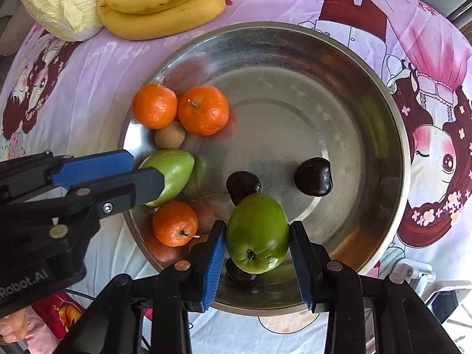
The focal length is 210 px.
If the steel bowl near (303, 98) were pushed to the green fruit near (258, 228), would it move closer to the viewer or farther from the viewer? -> closer
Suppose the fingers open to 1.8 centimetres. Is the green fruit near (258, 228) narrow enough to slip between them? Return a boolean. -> false
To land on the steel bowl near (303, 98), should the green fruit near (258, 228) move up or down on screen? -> up
